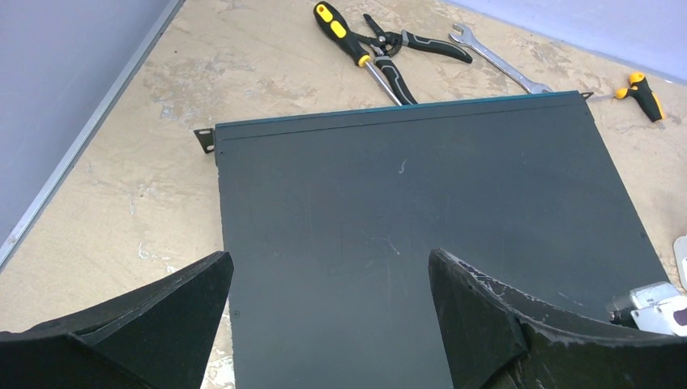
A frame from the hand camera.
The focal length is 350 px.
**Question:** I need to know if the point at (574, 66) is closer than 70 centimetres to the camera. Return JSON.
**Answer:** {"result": true}

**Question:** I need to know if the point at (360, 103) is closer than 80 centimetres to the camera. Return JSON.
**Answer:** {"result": true}

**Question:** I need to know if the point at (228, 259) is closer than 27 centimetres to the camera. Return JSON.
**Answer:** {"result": true}

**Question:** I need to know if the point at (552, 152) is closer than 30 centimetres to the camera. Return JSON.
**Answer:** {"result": false}

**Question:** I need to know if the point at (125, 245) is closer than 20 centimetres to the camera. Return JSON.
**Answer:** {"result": false}

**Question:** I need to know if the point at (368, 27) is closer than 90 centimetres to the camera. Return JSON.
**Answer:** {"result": true}

